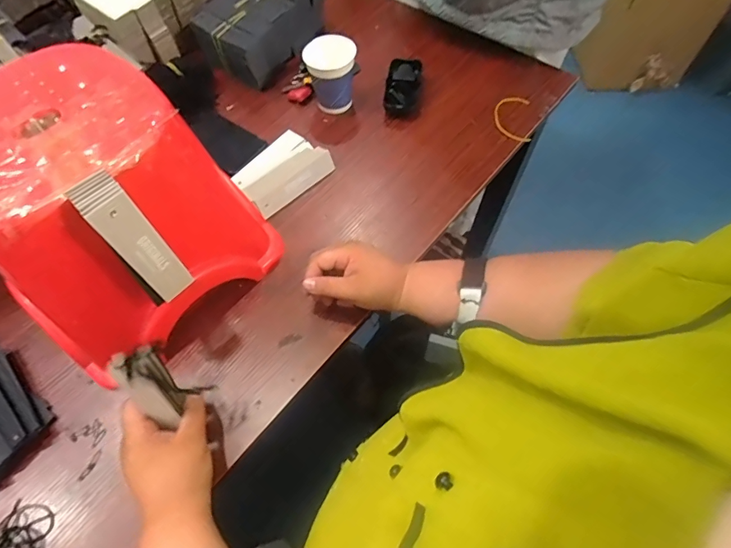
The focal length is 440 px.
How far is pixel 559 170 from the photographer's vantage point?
4.836 ft

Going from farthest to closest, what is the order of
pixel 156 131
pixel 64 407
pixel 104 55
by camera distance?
pixel 64 407 → pixel 104 55 → pixel 156 131

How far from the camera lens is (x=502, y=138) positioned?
652 mm

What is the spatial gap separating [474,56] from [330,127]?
0.292 metres

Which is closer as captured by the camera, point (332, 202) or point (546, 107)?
point (332, 202)

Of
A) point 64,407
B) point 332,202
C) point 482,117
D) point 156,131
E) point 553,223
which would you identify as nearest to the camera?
point 156,131

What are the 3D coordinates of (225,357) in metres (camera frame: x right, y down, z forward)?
(-0.160, 0.096, 0.505)

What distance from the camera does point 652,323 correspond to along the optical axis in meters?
0.284

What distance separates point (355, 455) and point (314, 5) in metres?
0.711

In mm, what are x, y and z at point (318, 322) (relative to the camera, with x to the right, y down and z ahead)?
(-55, 57, 522)

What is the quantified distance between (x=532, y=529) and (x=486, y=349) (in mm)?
100

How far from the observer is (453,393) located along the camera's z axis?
12.03 inches

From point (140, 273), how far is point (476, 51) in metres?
0.674

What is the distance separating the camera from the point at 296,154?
0.604 metres

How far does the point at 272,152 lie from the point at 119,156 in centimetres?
31.1

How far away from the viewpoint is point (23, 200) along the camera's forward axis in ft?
1.091

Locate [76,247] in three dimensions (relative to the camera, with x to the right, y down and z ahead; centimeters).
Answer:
(-23.9, -2.2, 36.4)

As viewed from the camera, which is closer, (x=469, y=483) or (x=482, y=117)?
(x=469, y=483)

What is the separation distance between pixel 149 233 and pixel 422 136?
1.427 ft

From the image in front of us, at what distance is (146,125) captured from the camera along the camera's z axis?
0.370 metres

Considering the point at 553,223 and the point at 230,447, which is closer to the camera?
the point at 230,447

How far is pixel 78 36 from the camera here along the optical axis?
0.544m

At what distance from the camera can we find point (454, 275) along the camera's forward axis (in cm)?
46.9
